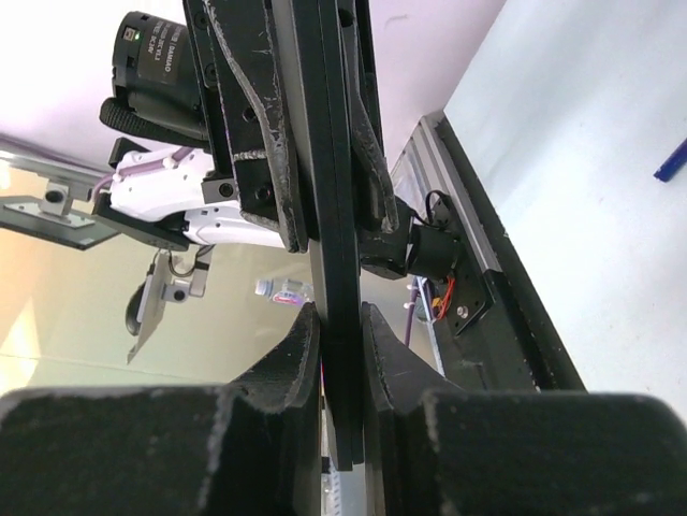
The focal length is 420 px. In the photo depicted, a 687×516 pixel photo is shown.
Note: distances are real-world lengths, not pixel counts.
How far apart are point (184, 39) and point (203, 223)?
0.866 ft

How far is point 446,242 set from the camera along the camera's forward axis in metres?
0.51

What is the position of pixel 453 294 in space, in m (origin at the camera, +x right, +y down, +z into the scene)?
(0.127, 0.040, 0.505)

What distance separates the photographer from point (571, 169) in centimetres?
39.0

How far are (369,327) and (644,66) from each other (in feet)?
1.23

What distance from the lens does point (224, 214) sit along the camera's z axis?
464 mm

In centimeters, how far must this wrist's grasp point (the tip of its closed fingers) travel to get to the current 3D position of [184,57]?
17.0

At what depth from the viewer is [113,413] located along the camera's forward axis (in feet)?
0.11

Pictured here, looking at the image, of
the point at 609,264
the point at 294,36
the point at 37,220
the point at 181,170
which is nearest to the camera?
the point at 294,36

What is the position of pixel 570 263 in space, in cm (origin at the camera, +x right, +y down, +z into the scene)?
(19.6, 0.3, 36.7)

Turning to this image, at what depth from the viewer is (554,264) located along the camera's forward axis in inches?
15.14

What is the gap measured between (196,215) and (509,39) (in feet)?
1.47

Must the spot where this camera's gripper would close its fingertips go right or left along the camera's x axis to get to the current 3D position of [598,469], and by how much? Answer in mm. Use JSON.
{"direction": "right", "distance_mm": 20}

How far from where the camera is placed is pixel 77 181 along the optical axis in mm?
734

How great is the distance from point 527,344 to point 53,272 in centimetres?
140.5

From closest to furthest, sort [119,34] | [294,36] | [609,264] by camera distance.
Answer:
[294,36] → [119,34] → [609,264]

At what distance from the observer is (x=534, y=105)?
460 mm

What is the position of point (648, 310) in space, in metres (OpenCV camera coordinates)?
(0.213, 0.035, 0.294)

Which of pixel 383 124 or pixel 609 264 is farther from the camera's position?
pixel 383 124

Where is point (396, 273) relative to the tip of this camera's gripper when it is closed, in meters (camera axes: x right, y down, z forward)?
(0.058, -0.002, 0.341)

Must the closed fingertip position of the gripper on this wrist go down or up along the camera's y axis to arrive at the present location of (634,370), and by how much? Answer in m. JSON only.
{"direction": "down", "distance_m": 0.061}

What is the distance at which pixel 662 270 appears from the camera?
29.1 centimetres

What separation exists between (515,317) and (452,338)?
9.4 centimetres

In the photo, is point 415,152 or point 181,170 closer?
point 181,170

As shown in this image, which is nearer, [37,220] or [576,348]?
[576,348]

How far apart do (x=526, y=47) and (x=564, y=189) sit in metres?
0.21

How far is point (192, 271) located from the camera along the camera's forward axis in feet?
2.94
